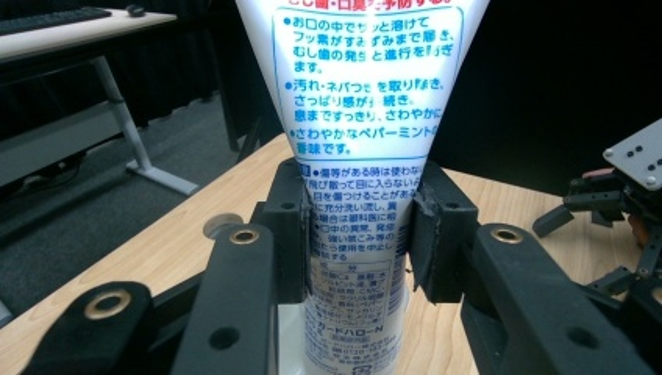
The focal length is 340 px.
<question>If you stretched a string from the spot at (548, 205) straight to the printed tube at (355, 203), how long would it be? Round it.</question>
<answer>roughly 17 in</answer>
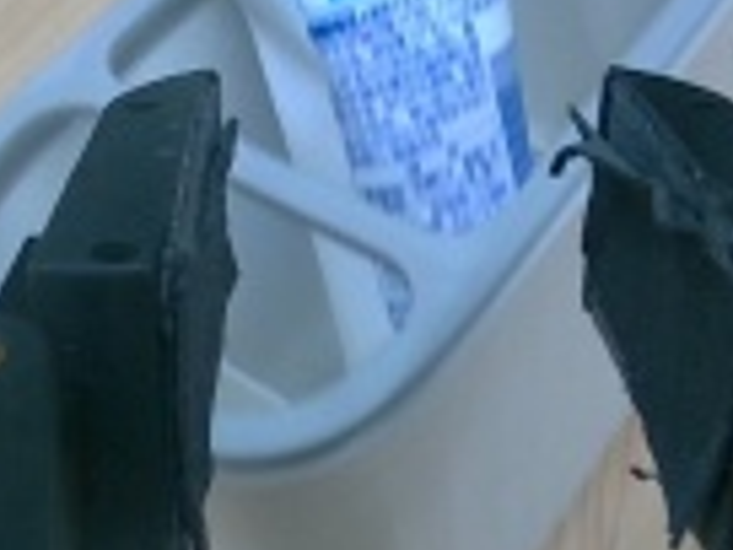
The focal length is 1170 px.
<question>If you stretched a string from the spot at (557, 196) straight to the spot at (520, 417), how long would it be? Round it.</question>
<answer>roughly 2 in</answer>
